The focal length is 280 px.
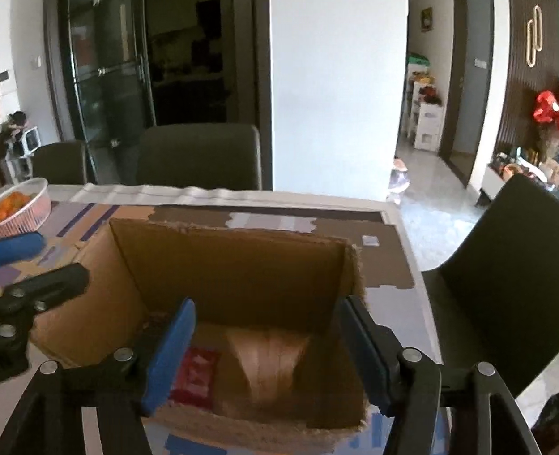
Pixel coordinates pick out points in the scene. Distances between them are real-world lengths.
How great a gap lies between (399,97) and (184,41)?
295.5 cm

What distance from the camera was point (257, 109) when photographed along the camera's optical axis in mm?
1315

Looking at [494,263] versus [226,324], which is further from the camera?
[494,263]

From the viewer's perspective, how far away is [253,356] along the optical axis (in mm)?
272

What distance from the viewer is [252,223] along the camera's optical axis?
19.51 inches

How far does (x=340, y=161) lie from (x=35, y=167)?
4.388 ft

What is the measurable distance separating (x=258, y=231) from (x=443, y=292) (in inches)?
24.24

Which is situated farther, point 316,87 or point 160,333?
point 316,87

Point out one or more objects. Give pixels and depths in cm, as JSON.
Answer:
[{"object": "tan packet", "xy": [267, 364], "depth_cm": 26.4}, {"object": "red packet", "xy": [195, 372], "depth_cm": 24.5}]

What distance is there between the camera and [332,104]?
113.5 centimetres

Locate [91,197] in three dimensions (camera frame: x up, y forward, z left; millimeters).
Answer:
(75, 586, 481)

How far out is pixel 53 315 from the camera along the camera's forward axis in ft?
0.501

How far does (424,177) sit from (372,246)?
2.383 meters

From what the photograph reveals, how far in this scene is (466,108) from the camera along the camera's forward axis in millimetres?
2440

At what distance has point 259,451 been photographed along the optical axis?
19.4 centimetres

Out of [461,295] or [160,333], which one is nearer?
[160,333]

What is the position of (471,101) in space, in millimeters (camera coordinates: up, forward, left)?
(1400, 2317, -2184)

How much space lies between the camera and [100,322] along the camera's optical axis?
21.8 centimetres
